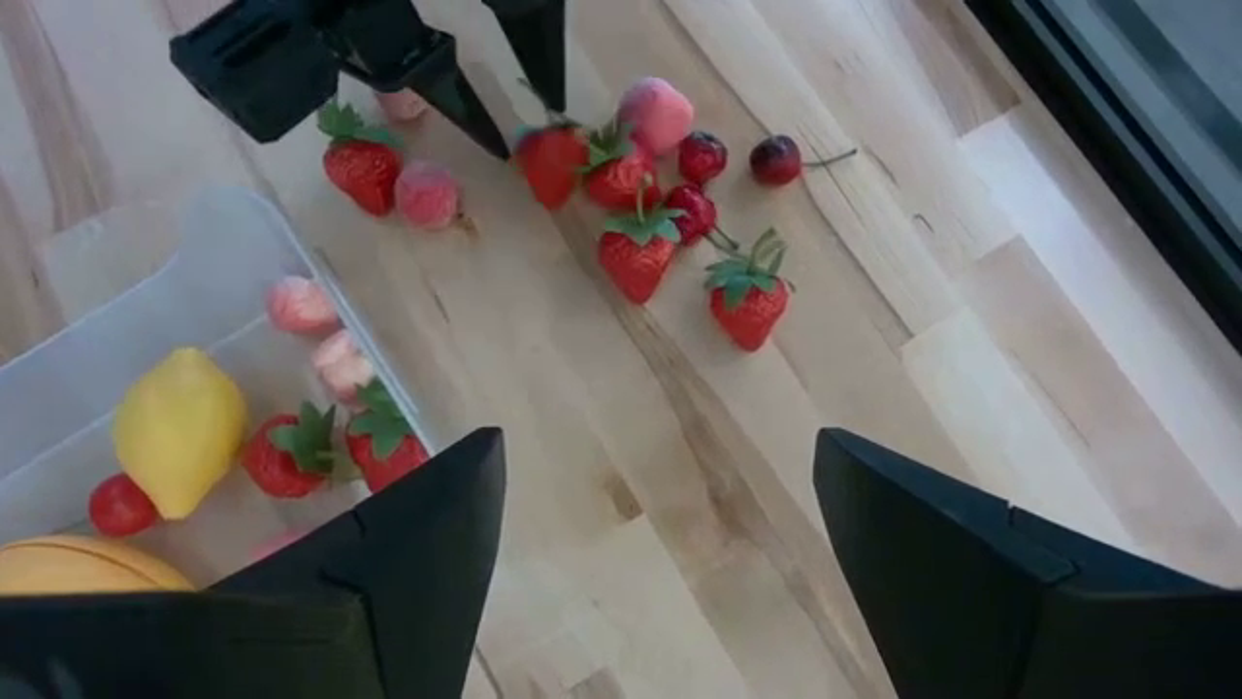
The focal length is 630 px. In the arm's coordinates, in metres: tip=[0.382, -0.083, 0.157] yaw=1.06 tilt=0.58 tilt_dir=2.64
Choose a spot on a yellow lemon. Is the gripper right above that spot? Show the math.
Yellow lemon: at (179, 428)
Spot straight below the gripper: (644, 475)
Gap right in the picture ≈ -0.172 m
Gap up in the picture ≈ 0.014 m
Picture right, in the arm's axes = (cos(yaw), sin(yaw)) = (cos(1.06), sin(1.06)) = (0.489, 0.872)
Picture up, in the arm's axes = (-sin(yaw), cos(yaw)) = (-0.872, 0.489)
Move = gap right × picture right + gap up × picture up = -0.172 × (0.489, 0.872) + 0.014 × (-0.872, 0.489) = (-0.096, -0.143) m
Target = tip + move = (0.382, -0.083) + (-0.096, -0.143) = (0.286, -0.226) m
Distance to move = √((-0.096)² + (-0.143)²) = 0.172 m
Lined up (within 0.02 m)? 0.172 ≥ 0.02, so no
